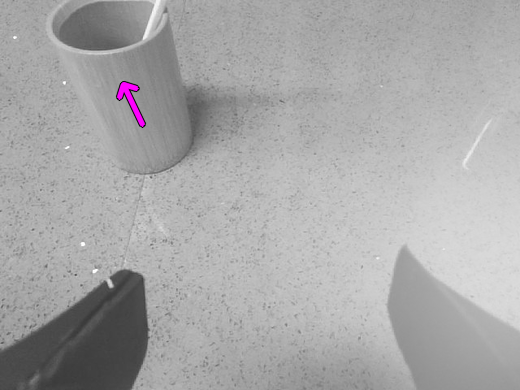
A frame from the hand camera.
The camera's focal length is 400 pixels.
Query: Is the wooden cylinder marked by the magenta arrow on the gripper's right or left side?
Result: left
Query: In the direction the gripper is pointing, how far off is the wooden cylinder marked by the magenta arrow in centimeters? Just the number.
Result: 18.7
